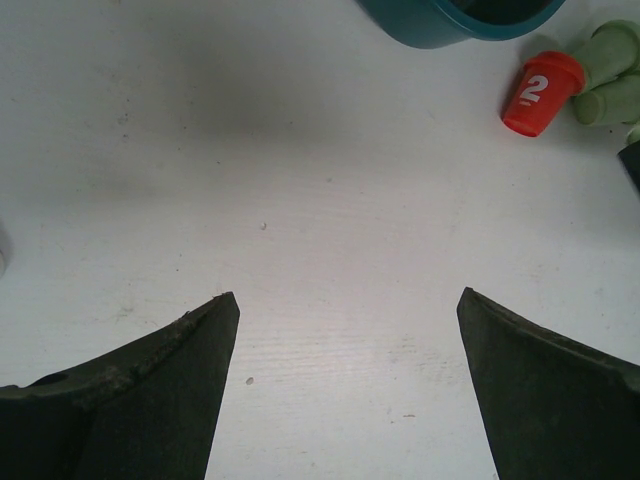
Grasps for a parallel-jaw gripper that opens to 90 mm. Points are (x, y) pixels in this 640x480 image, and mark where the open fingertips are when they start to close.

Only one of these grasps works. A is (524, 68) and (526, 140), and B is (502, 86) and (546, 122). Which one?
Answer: B

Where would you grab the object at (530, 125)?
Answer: [[503, 71], [558, 119]]

